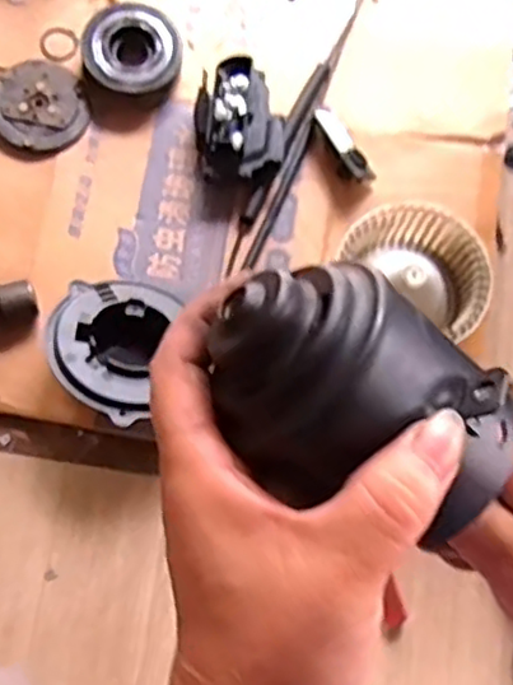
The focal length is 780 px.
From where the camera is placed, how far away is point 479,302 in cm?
75.0

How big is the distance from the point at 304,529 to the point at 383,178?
0.679 meters

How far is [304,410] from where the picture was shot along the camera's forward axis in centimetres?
22.7

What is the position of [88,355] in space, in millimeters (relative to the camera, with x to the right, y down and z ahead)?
(-150, 12, 688)

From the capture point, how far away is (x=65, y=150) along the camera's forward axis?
0.822 metres

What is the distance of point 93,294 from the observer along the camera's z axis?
73.2cm

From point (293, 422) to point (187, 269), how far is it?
59.2 cm

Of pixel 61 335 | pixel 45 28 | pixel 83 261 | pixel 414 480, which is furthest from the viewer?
pixel 45 28

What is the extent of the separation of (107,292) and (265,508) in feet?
1.794

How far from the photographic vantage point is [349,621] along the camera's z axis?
0.205 meters

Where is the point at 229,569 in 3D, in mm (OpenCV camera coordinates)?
(-7, 64, 217)

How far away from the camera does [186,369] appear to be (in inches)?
9.62

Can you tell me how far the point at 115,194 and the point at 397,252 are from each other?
0.297m

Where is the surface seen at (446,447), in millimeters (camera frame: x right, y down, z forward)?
(53, 30, 220)

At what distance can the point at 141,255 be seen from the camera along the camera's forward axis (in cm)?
80.5

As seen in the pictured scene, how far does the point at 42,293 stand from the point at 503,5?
616mm

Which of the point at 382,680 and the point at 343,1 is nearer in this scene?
the point at 382,680

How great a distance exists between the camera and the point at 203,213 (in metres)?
0.824

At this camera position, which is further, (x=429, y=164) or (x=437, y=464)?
(x=429, y=164)

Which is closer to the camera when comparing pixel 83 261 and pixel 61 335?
pixel 61 335

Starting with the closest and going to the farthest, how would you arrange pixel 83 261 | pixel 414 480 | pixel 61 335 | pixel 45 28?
pixel 414 480 < pixel 61 335 < pixel 83 261 < pixel 45 28

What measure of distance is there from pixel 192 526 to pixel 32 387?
1.829 ft

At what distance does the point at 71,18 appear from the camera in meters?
0.883
